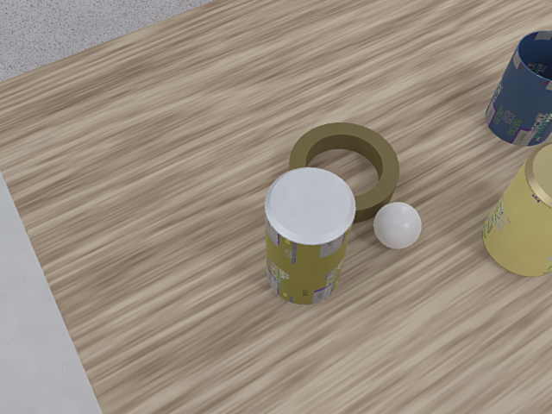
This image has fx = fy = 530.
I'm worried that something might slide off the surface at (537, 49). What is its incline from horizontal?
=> 90 degrees
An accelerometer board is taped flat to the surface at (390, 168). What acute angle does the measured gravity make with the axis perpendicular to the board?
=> 0 degrees
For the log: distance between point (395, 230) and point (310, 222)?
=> 125 mm
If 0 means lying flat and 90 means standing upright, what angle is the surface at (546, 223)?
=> 90 degrees
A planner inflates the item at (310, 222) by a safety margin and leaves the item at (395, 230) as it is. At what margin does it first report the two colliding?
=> 40 mm
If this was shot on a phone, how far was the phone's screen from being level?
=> 32 degrees
